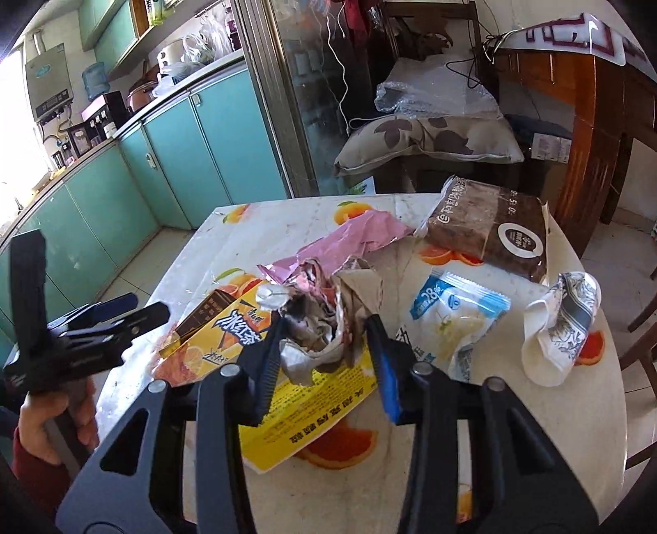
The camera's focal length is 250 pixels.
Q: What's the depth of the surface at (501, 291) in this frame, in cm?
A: It's roughly 19.2 centimeters from the lens.
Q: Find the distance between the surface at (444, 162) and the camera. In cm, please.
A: 57.4 centimeters, roughly.
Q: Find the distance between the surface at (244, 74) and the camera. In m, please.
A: Looks like 0.589 meters.
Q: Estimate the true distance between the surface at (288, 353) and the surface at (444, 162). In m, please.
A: approx 0.640 meters
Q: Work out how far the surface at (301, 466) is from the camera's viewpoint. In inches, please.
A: The camera is 4.9 inches from the surface at (301, 466).
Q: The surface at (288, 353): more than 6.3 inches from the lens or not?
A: No
